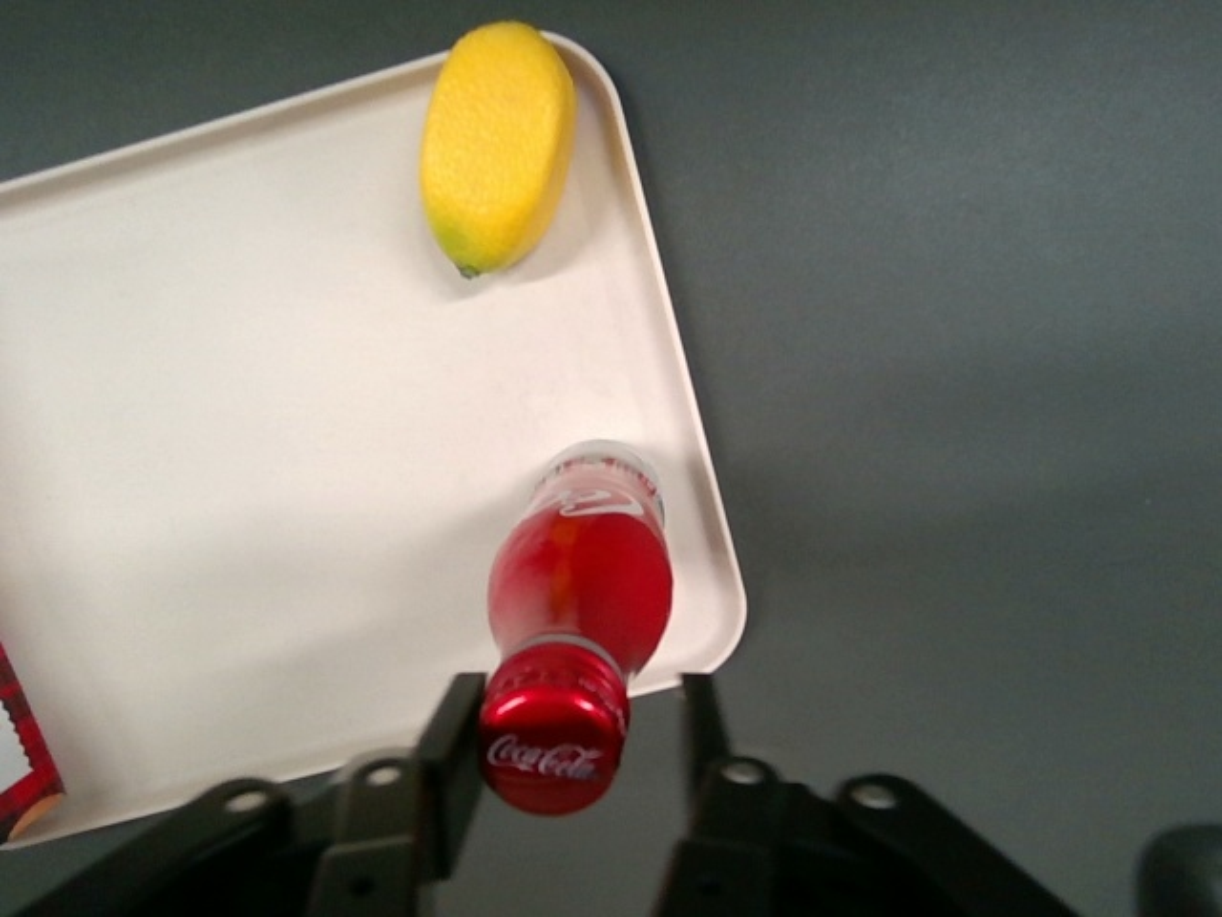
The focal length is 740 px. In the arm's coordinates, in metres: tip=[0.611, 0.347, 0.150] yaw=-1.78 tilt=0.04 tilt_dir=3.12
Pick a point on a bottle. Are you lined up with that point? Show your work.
Bottle: pixel (579, 574)
Where the gripper would land: (573, 712)
Offset right in the image ≈ 0.001 m
Offset up in the image ≈ 0.022 m
Image right, in the arm's axes = (cos(yaw), sin(yaw)) = (cos(-1.78), sin(-1.78)) = (-0.208, -0.978)
Image up, in the arm's axes = (-sin(yaw), cos(yaw)) = (0.978, -0.208)
Move = offset right × image right + offset up × image up = 0.001 × (-0.208, -0.978) + 0.022 × (0.978, -0.208) = (0.021, -0.006) m
New position = tip + move = (0.611, 0.347) + (0.021, -0.006) = (0.632, 0.341) m
Length of the move = √(0.021² + (-0.006)²) = 0.022 m
Lined up (within 0.02 m)? 0.022 ≥ 0.02, so no
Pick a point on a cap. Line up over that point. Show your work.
Cap: pixel (554, 746)
Where the gripper would land: (573, 712)
Offset right in the image ≈ -0.002 m
Offset up in the image ≈ 0.006 m (measured in the arm's xy plane; from this camera angle, the point appears below the landing spot)
Image right, in the arm's axes = (cos(yaw), sin(yaw)) = (cos(-1.78), sin(-1.78)) = (-0.208, -0.978)
Image up, in the arm's axes = (-sin(yaw), cos(yaw)) = (0.978, -0.208)
Move = offset right × image right + offset up × image up = -0.002 × (-0.208, -0.978) + 0.006 × (0.978, -0.208) = (0.006, 0.001) m
New position = tip + move = (0.611, 0.347) + (0.006, 0.001) = (0.617, 0.348) m
Length of the move = √(0.006² + 0.001²) = 0.006 m
Already lined up (within 0.02 m)? 0.006 < 0.02, so yes
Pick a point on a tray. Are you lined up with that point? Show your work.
Tray: pixel (251, 383)
Where the gripper would land: (573, 712)
Offset right in the image ≈ -0.135 m
Offset up in the image ≈ 0.063 m
Image right, in the arm's axes = (cos(yaw), sin(yaw)) = (cos(-1.78), sin(-1.78)) = (-0.208, -0.978)
Image up, in the arm's axes = (-sin(yaw), cos(yaw)) = (0.978, -0.208)
Move = offset right × image right + offset up × image up = -0.135 × (-0.208, -0.978) + 0.063 × (0.978, -0.208) = (0.090, 0.119) m
New position = tip + move = (0.611, 0.347) + (0.090, 0.119) = (0.701, 0.466) m
Length of the move = √(0.090² + 0.119²) = 0.149 m
Lined up (within 0.02 m)? 0.149 ≥ 0.02, so no
